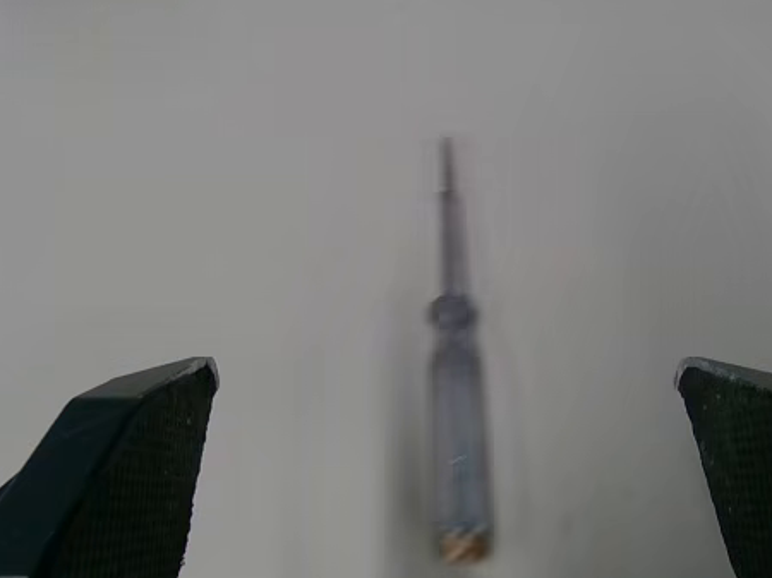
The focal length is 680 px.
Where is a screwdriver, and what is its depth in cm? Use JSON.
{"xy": [462, 479], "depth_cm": 16.4}
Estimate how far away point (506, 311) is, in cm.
18.3
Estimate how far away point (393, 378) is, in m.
0.177
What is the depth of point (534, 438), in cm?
16.8
